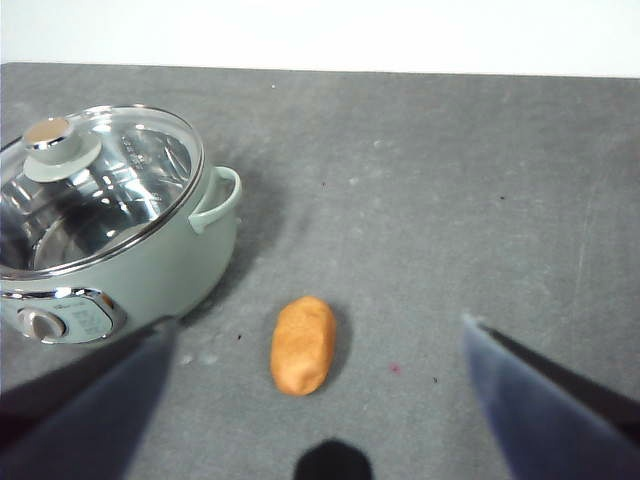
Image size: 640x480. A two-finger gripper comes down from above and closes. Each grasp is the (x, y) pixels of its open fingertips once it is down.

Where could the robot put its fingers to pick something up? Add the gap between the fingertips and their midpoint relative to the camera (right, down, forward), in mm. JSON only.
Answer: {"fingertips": [[266, 346], [344, 351]], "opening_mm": 73, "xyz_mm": [-21, 101, 413]}

